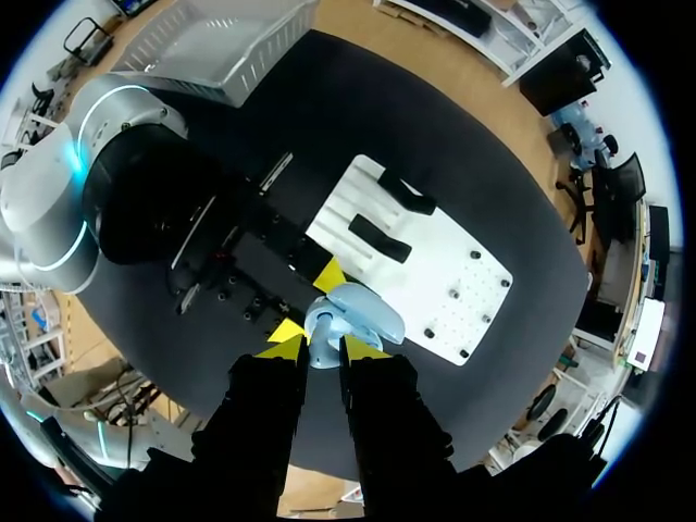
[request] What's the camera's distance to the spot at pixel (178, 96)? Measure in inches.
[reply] roughly 9.4 in
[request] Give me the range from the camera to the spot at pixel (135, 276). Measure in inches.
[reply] roughly 10.0 in
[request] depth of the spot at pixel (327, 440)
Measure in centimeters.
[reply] roughly 28.9 cm
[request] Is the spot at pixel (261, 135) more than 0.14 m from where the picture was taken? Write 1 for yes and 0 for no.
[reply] 1
